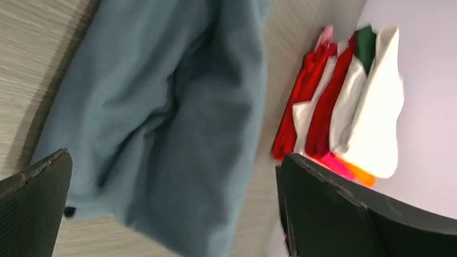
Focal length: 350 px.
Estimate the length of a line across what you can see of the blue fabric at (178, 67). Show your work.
Actual size ≈ 12.6 cm
Edge pixels: (83, 40), (264, 92)
Size in pixels = √((264 − 83)² + (92 − 40)²) = 188 px
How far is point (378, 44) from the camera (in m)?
0.536
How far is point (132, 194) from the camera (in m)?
0.271
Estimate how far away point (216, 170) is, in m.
0.238
